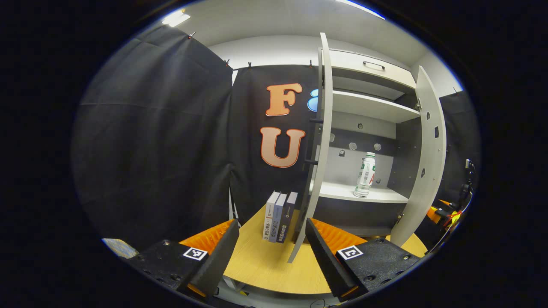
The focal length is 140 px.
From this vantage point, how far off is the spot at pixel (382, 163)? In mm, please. Roughly 628 millimeters.
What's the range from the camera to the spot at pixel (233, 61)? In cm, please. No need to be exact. 101 centimeters or so.
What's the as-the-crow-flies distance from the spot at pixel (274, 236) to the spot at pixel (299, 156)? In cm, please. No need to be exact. About 61 centimeters.
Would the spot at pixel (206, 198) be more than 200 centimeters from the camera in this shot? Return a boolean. false
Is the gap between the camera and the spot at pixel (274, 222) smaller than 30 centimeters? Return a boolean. false
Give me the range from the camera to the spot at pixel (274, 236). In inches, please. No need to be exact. Roughly 22 inches from the viewpoint.
